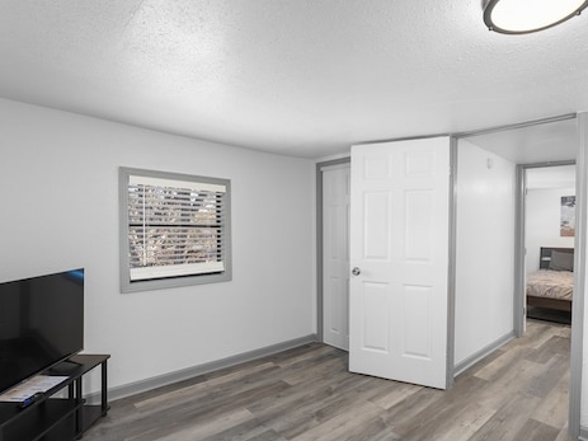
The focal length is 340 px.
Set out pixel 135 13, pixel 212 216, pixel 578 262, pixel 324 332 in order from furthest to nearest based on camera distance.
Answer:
pixel 324 332 → pixel 212 216 → pixel 578 262 → pixel 135 13

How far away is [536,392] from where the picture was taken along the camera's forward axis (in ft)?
9.00

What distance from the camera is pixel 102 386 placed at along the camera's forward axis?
8.19 feet

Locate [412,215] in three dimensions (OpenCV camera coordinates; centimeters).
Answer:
(109, -4, 301)

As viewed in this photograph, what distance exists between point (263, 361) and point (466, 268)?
2304 mm

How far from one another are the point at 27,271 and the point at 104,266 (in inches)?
18.5

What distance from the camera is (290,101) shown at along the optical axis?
2200 millimetres

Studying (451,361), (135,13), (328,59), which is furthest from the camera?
(451,361)

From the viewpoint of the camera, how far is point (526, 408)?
2.49 m

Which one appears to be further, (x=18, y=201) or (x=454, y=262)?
(x=454, y=262)

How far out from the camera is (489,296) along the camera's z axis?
3.65 m

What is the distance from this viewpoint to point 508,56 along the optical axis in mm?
1536

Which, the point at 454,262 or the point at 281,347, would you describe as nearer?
the point at 454,262

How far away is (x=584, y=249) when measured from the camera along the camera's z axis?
216 cm

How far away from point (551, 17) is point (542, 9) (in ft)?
0.19

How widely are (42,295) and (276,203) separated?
226 centimetres

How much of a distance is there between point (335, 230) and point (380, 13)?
111 inches

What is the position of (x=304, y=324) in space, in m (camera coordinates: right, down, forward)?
(0.14, 1.29, 4.09)

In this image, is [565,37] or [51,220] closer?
[565,37]

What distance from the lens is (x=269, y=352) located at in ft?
12.3

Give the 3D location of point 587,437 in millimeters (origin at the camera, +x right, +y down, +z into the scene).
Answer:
(1961, 1450, 2076)

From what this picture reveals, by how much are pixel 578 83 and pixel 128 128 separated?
3110 millimetres

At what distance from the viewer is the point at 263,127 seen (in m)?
2.81
